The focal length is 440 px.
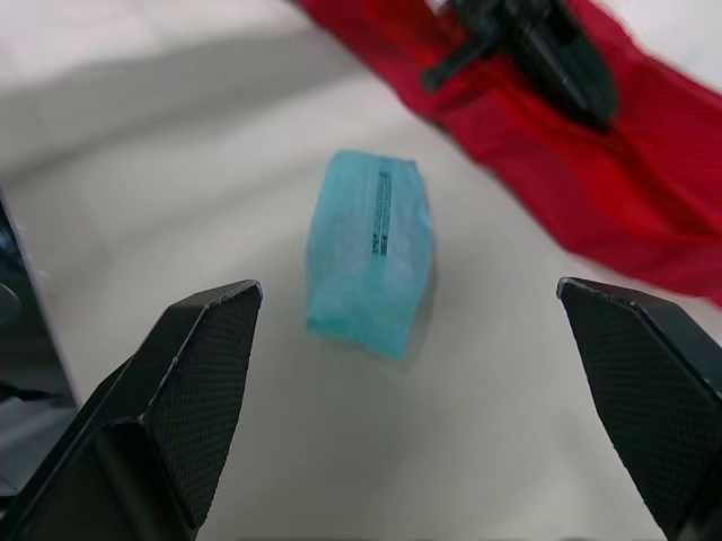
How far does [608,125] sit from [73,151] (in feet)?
0.947

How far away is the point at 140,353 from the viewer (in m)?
0.066

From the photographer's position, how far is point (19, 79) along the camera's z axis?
271mm

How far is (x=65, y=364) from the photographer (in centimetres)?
17.2

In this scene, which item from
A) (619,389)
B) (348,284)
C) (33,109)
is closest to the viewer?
(619,389)

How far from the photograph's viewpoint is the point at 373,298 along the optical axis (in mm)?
177

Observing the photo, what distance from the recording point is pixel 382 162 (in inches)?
8.57

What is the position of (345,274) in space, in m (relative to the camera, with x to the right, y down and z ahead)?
(-0.007, 0.002, 0.182)

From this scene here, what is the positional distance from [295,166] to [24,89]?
18.0 cm

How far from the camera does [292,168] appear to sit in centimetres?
23.6

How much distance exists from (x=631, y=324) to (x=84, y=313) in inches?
7.75

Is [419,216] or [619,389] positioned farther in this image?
[419,216]

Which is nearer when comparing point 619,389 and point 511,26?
point 619,389

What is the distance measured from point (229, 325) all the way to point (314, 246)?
112 mm

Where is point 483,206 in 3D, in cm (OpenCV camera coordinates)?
(6.2, -3.2, 22.5)

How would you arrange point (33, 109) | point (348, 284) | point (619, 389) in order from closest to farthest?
point (619, 389) → point (348, 284) → point (33, 109)

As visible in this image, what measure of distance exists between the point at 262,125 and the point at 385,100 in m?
0.076

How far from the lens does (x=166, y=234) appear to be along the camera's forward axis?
8.20 inches

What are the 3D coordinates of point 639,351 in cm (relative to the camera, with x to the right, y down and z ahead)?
(4.6, 1.4, 7.2)

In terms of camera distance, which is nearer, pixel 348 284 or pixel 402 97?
pixel 348 284

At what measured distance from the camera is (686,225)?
0.204 m

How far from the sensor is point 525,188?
22.3 cm

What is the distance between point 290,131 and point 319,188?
0.047 metres
